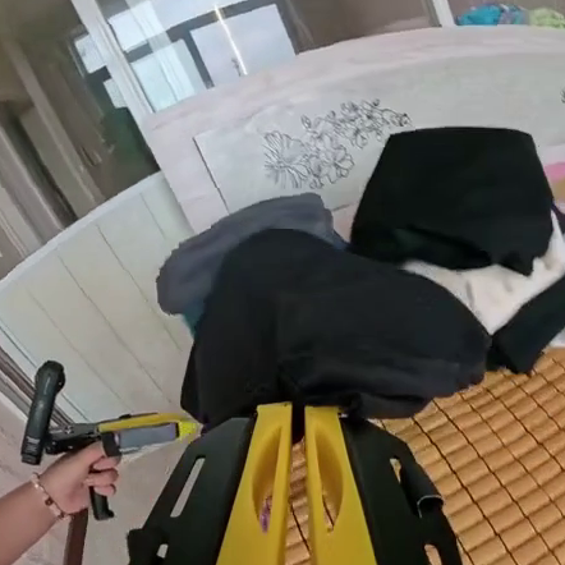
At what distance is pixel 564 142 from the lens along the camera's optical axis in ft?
3.073

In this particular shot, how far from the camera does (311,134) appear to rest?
94.7 centimetres

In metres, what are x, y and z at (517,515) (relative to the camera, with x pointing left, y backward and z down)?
(-0.263, -0.278, 0.233)

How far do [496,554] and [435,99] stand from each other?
3.457 ft

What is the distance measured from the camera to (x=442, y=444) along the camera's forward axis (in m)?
0.400

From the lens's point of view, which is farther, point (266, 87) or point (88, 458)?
point (266, 87)

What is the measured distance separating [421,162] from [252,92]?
53.1 centimetres

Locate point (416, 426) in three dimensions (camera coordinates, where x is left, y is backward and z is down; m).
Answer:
(-0.187, -0.444, 0.190)

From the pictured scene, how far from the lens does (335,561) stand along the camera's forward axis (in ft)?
0.175

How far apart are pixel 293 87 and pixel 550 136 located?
2.566 ft

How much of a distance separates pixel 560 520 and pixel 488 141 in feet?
1.787

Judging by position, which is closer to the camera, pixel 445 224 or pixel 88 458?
pixel 88 458

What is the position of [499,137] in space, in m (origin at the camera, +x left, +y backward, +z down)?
(-0.334, -0.511, -0.256)

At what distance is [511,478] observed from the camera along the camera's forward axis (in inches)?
12.59

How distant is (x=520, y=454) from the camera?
0.342m

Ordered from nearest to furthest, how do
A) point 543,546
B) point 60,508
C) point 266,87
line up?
point 543,546 → point 60,508 → point 266,87

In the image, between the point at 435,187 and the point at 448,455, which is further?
the point at 435,187

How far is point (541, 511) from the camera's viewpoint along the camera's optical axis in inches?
10.60

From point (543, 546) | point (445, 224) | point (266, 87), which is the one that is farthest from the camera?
point (266, 87)

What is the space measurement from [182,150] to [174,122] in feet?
0.259

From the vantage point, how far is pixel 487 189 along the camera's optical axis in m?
0.488

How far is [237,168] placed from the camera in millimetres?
968

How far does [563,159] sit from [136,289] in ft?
4.791
